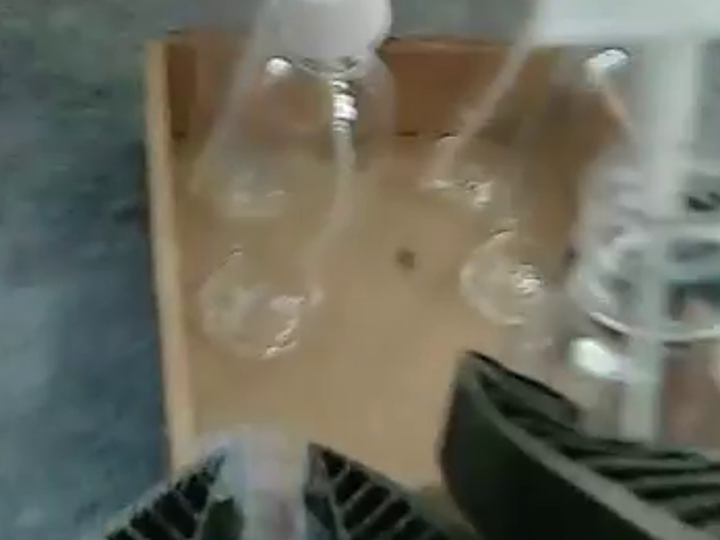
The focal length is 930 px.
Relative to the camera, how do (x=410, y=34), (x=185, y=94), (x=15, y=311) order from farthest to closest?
(x=410, y=34) > (x=185, y=94) > (x=15, y=311)

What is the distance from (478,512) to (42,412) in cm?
19.9

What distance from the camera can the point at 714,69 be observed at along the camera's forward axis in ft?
1.668

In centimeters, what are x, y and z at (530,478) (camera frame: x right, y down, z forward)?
(1.9, 2.4, 10.5)

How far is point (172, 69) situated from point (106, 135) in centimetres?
4.6

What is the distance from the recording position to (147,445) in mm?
276

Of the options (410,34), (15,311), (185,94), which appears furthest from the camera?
(410,34)

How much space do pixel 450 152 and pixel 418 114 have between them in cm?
2.1

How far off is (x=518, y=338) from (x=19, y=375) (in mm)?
170

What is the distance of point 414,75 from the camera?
379mm

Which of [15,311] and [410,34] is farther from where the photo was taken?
[410,34]

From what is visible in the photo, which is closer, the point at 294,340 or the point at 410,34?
the point at 294,340

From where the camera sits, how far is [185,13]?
444 mm

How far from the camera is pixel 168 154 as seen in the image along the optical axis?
332mm

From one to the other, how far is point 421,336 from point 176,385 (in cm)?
11.0

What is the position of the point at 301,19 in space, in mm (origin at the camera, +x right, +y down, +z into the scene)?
(-16, -66, 252)

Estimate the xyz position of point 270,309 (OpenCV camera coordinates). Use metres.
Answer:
(-0.031, 0.014, 0.321)

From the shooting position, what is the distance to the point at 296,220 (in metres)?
0.350

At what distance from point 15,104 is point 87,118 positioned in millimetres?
30

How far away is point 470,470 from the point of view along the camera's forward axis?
4.59 inches

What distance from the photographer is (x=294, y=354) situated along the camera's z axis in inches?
12.22

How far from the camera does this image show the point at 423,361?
320 mm
